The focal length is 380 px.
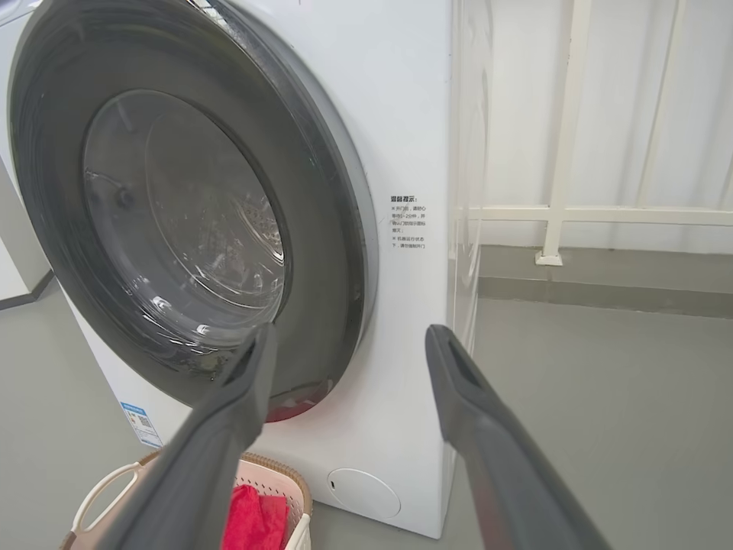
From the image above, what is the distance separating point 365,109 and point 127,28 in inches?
7.70

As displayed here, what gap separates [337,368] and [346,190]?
0.167 metres

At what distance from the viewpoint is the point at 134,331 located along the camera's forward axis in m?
0.465

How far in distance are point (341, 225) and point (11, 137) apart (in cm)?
39.1

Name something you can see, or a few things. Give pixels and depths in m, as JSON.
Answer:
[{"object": "white railing", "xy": [560, 153], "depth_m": 0.903}]

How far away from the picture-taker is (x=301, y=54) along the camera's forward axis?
0.282 metres

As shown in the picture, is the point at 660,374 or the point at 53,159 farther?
the point at 660,374

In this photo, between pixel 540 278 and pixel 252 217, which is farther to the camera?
pixel 540 278

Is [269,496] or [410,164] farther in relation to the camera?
[269,496]

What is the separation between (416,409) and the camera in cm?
38.8

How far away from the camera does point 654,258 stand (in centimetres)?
105.9

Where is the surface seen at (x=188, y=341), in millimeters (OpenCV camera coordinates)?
(-223, 84, 454)

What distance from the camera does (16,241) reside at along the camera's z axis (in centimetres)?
126.5

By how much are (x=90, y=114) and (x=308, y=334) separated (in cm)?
31.8

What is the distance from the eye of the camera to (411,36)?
0.257 m

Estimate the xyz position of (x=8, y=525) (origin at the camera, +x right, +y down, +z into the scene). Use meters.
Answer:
(-0.568, 0.402, 0.526)

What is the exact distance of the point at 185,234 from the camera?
1.501 ft

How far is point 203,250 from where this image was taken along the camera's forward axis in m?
0.457
